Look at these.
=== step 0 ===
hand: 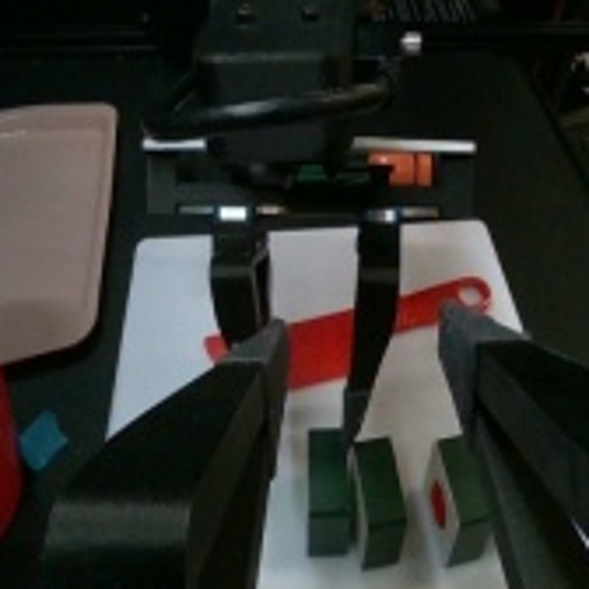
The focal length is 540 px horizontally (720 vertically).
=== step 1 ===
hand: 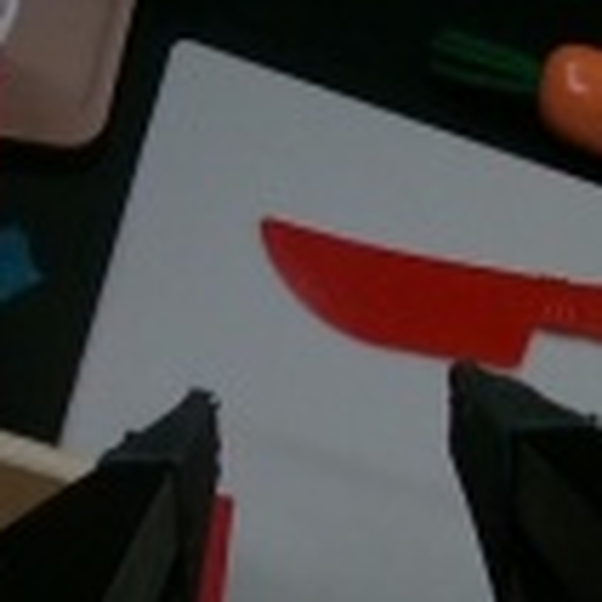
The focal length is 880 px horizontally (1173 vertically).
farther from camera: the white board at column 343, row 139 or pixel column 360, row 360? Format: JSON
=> {"result": "white board at column 343, row 139"}
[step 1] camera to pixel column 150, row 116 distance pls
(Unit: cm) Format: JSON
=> {"result_cm": 33.2}
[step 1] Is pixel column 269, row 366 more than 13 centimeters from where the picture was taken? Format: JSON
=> {"result": true}
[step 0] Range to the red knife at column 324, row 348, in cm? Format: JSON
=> {"result_cm": 30.6}
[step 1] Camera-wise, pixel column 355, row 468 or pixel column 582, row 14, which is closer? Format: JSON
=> {"result": "pixel column 355, row 468"}
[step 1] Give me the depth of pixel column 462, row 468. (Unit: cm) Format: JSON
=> {"result_cm": 14.3}
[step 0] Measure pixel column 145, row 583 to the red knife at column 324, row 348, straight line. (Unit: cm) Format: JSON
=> {"result_cm": 23.5}
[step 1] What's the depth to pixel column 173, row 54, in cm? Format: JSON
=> {"result_cm": 35.1}
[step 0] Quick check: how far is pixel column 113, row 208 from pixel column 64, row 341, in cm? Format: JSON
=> {"result_cm": 9.2}
